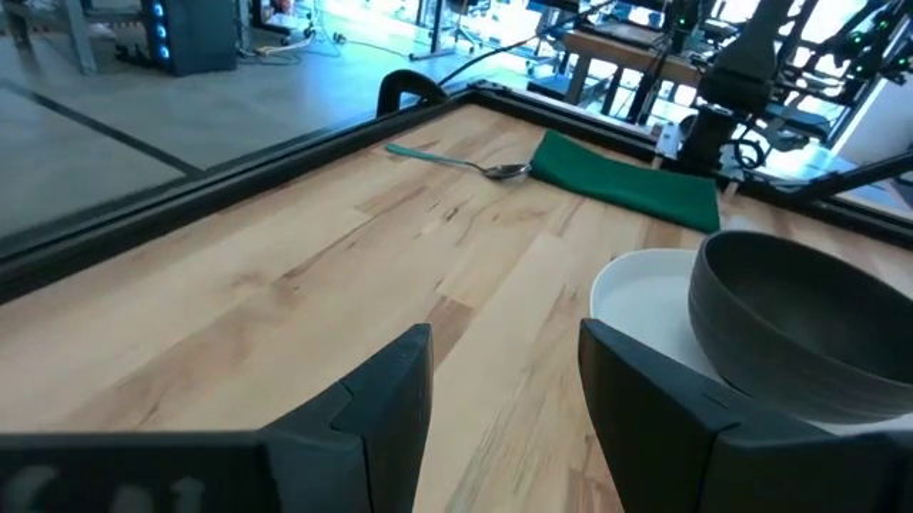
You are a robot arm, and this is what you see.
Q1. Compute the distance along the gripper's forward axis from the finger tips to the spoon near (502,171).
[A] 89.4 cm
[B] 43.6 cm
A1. [B]

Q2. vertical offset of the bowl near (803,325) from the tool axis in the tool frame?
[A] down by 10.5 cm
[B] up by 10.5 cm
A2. [A]

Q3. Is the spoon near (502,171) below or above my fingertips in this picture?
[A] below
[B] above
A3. [B]

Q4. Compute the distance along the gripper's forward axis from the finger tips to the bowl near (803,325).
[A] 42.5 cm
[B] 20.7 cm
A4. [B]

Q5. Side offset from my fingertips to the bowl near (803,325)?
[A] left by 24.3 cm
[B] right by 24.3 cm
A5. [B]

